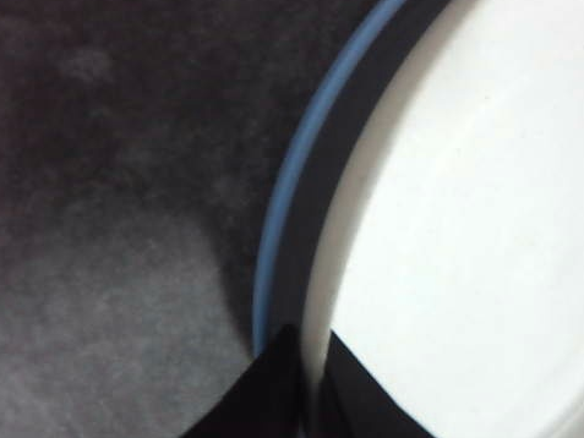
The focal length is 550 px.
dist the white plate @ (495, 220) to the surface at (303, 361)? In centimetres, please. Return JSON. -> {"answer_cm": 7.7}
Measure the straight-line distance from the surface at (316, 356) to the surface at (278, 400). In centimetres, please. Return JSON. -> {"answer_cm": 1.2}
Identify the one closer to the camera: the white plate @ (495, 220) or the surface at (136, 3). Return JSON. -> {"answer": "surface at (136, 3)"}
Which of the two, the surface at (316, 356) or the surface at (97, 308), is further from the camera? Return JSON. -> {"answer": "surface at (97, 308)"}
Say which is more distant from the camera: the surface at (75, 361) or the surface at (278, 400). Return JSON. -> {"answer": "surface at (75, 361)"}
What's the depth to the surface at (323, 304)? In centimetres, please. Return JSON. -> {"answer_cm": 9.6}
